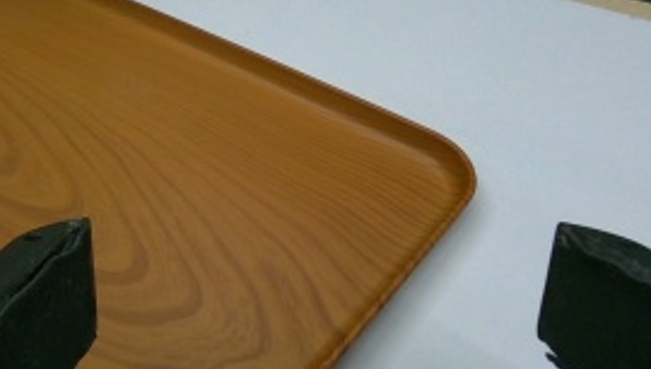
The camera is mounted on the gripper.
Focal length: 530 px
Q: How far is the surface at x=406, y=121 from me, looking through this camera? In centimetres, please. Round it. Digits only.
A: 27
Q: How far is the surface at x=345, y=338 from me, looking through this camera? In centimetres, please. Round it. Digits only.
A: 18
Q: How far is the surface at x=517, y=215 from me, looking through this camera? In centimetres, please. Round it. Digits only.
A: 24
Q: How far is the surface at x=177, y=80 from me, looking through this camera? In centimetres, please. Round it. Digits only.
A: 30
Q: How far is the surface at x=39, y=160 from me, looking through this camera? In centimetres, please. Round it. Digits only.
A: 24
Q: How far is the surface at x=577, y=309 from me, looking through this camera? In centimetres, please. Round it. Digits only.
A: 8
